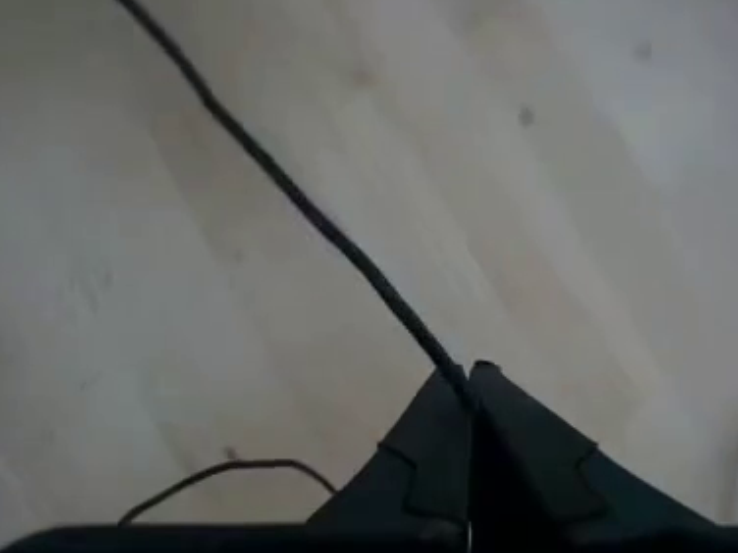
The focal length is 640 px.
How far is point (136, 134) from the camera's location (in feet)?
0.749

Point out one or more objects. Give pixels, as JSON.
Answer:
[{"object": "thin black cord", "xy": [244, 142]}]

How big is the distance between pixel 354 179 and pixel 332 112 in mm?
27

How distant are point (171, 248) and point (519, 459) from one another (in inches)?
6.93

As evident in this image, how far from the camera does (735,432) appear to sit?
24.5 cm

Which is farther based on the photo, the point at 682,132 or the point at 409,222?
the point at 682,132

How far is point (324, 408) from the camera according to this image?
0.720ft

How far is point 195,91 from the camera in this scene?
23.5 cm

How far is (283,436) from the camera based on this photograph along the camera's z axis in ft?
0.706

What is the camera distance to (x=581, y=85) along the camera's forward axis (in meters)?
0.267

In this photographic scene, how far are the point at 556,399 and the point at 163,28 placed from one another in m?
0.200

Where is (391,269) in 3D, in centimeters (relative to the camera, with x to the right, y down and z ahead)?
(0.9, -0.2, 23.4)

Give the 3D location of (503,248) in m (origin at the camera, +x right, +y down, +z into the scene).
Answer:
(0.052, -0.011, 0.244)

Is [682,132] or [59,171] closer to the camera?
[59,171]

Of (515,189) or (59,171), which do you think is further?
(515,189)

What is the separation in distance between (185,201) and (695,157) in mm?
213

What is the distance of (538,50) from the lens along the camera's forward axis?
0.267 m

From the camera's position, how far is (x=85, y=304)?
21.3 cm
